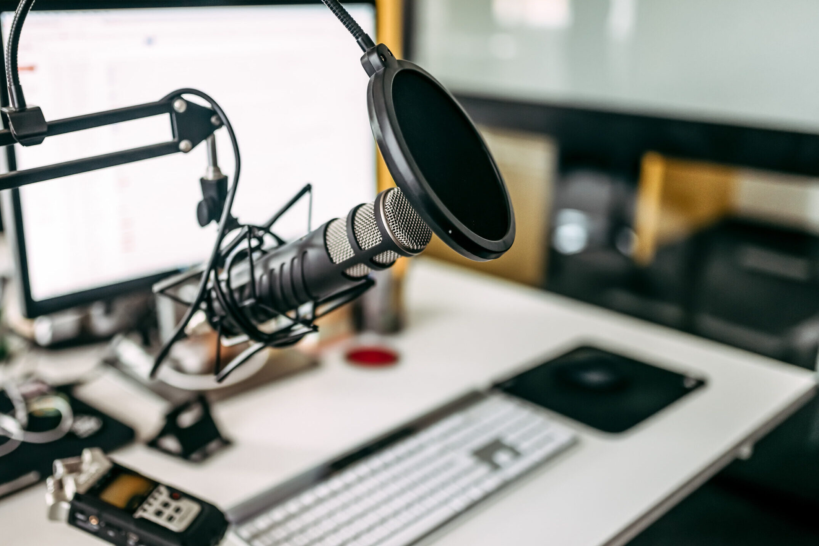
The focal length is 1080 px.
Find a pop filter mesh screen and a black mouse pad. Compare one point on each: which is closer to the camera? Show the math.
Pop filter mesh screen: pixel (450, 156), depth ≈ 73.5 cm
Black mouse pad: pixel (601, 389), depth ≈ 119.2 cm
Depths: 73.5 < 119.2
Closer: pop filter mesh screen
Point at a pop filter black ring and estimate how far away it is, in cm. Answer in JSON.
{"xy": [411, 169], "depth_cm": 68.2}
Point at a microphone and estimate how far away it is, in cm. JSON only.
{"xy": [318, 264], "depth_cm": 81.0}
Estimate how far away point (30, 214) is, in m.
1.04
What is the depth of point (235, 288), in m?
0.87
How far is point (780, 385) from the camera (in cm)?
122.0
